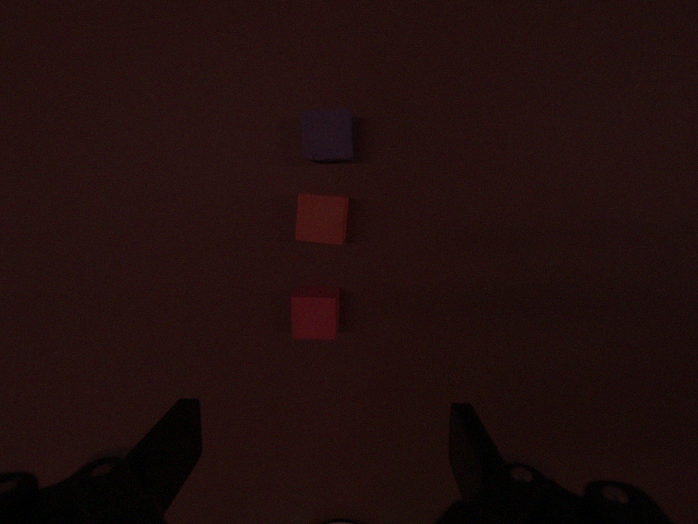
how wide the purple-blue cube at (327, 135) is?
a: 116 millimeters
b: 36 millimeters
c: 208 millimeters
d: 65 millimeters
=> d: 65 millimeters
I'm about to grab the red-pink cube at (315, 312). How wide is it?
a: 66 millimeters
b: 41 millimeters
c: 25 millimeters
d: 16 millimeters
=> a: 66 millimeters
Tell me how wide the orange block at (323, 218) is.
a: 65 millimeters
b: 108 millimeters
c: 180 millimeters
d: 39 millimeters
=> a: 65 millimeters
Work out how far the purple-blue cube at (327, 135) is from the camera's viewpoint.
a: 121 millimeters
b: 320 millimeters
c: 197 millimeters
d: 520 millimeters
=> d: 520 millimeters
